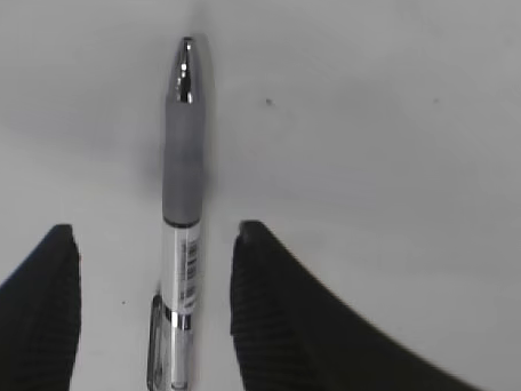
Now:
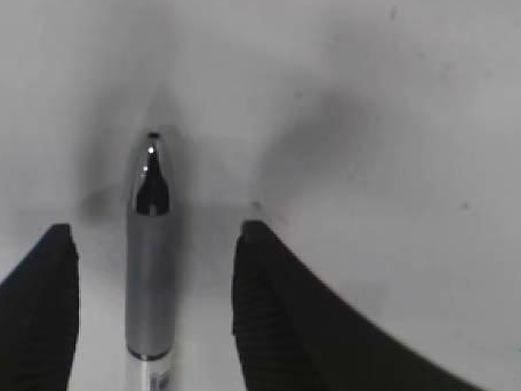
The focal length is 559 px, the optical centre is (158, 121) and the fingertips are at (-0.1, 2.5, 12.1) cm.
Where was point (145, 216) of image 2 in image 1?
[182, 103]
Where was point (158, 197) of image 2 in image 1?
[192, 88]
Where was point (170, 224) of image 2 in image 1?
[200, 115]
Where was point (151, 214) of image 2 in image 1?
[187, 101]
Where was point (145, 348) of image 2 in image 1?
[179, 214]
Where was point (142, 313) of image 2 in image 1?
[176, 182]
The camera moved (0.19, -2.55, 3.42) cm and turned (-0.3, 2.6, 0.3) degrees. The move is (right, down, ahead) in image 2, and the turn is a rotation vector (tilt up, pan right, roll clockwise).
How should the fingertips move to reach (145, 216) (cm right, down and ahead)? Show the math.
Match in image 1: (182, 103)
Lens distortion: small
With the camera's turn undone = (182, 103) rotated by (0.3, -2.6, -0.3) degrees = (157, 100)
Shift in y = 100 - 216 = -116 px
Pixels from centre = 100 - 121 = -21 px
Depth = (focal length * move down - pixels from centre * move ahead) / shift = (559 * (-2.55) - (-21) * 3.42) / (-116) = (-1425.45 - (-71.82)) / (-116) = -1353.63 / (-116) = 11.7 cm
Right of the camera = (x - centre x) * depth / focal length = (145 - 158) * 11.7 / 559 = -0.3 cm
Down from the camera = (y - centre y) * depth / focal length = (216 - 121) * 11.7 / 559 = 2.0 cm
Offset = (right, down, depth) - fingertips = (-0.3, 2.0, 11.7) - (-0.1, 2.5, 12.1) = (-0.2, -0.5, -0.4) cm
Is that point where the fingertips would close? yes
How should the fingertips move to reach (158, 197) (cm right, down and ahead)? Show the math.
Match in image 1: (192, 88)
Lens distortion: small
With the camera's turn undone = (192, 88) rotated by (0.3, -2.6, -0.3) degrees = (166, 85)
Shift in y = 85 - 197 = -112 px
Pixels from centre = 85 - 121 = -36 px
Depth = (focal length * move down - pixels from centre * move ahead) / shift = (559 * (-2.55) - (-36) * 3.42) / (-112) = (-1425.45 - (-123.12)) / (-112) = -1302.33 / (-112) = 11.6 cm
Right of the camera = (x - centre x) * depth / focal length = (158 - 158) * 11.6 / 559 = 0.0 cm
Down from the camera = (y - centre y) * depth / focal length = (197 - 121) * 11.6 / 559 = 1.6 cm
Offset = (right, down, depth) - fingertips = (0.0, 1.6, 11.6) - (-0.1, 2.5, 12.1) = (0.1, -0.9, -0.5) cm
Is that point where the fingertips would close? maybe
